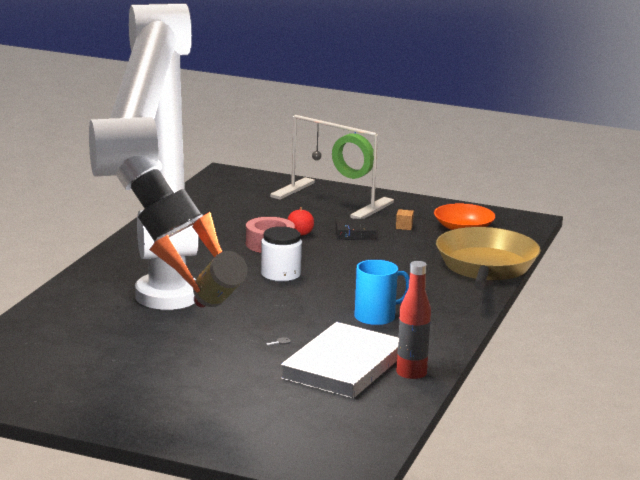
Which one is less deep in the scene, the bowl at (463, 216) or the mug at (377, 291)? Use a full sentence.
Answer:
Comparing how far the bowl at (463, 216) and the mug at (377, 291) are from the camera, the nearer is the mug.
I'm trying to figure out if the pan at (487, 253) or the surface at (553, 346) is closer to the camera. Which? Use a full sentence.
Answer:
In this photo, of the pan at (487, 253) and the surface at (553, 346), the one closer to the camera is the pan at (487, 253).
Depth estimate for the surface at (317, 340), please. I need it in m. Use a full sentence.
Answer:
The surface at (317, 340) appears at a camera distance of 3.11 meters.
How far is the surface at (200, 194) from me, looking through this camera (m)? Use a full sentence.
Answer:
Seen from the camera, the surface at (200, 194) lies at a depth of 3.96 meters.
The surface at (139, 267) — depth (m)? Use a full sentence.
Answer:
The camera sees the surface at (139, 267) at a depth of 3.50 meters.
how far the mug at (377, 291) from the bowl at (463, 216)
I need it in m. Use a full sentence.
Answer:
A straight line from the mug at (377, 291) to the bowl at (463, 216) would be 0.68 meters long.
Estimate the camera's range to the surface at (405, 336). I need it in m. Use a full sentence.
Answer:
The surface at (405, 336) has a depth from the camera of 3.00 meters.
Does the surface at (388, 195) fall at a range of less than 5.8 meters from the camera? Yes or no?
Answer:
Yes.
